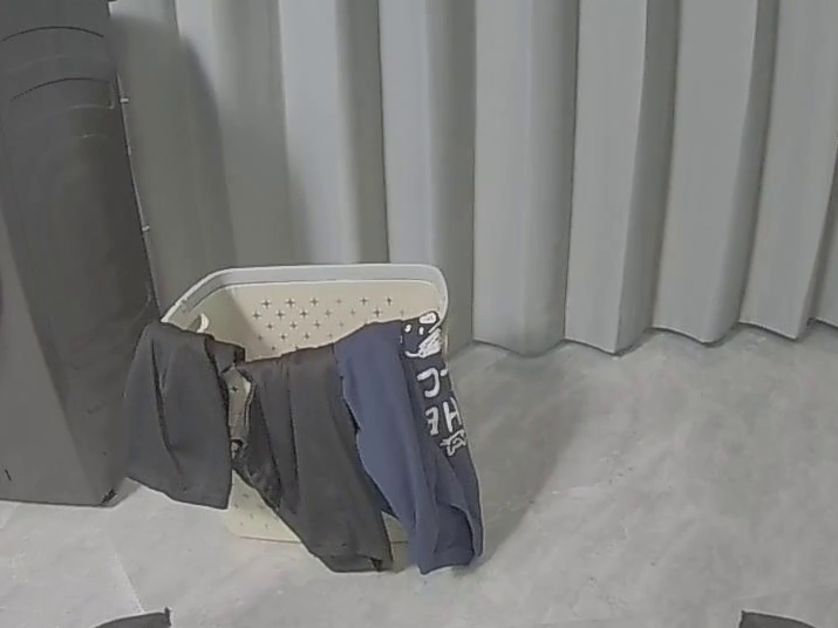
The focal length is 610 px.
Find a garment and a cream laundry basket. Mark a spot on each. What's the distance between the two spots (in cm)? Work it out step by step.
Garment: at (411, 443), depth ≈ 68.5 cm
Cream laundry basket: at (271, 312), depth ≈ 96.4 cm
Gap across the image ≈ 28.3 cm
Depth gap = 96.4 - 68.5 = 27.9 cm
Total distance = √(gap across the image² + depth gap²) = √(28.3² + 27.9²) = 39.7 cm
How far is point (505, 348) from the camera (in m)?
1.407
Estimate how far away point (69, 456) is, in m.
0.861
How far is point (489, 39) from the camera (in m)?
1.133
